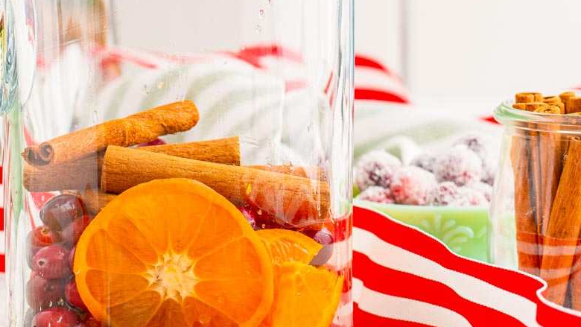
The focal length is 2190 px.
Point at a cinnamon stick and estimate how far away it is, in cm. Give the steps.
Location: (222, 179)
Edge pixels: (104, 159), (327, 199)
Size in the image = sqrt((327 - 104)**2 + (199 - 159)**2) = 227 px
Physical size ~ 6.8 cm
Depth = focal length * physical size / size in the image = 2190 * 6.8 / 227 = 65.6 cm
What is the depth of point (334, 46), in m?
0.69
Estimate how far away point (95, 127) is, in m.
0.67
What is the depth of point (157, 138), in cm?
66.2
